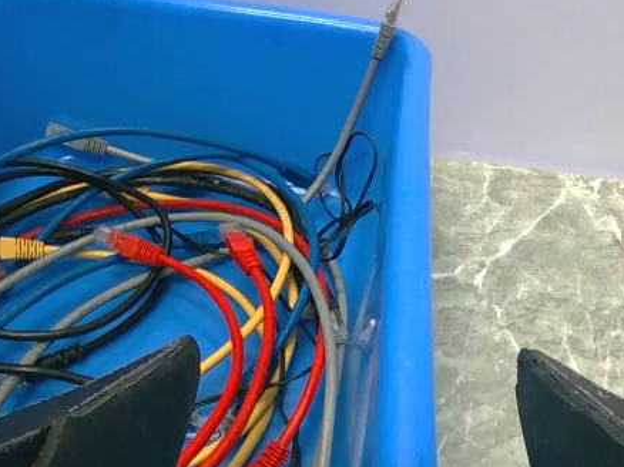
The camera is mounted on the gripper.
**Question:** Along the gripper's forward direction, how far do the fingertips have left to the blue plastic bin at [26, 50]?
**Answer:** 27.7 cm.

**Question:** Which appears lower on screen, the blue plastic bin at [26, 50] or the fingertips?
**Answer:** The fingertips.

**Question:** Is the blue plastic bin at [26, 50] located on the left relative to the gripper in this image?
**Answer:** Yep.

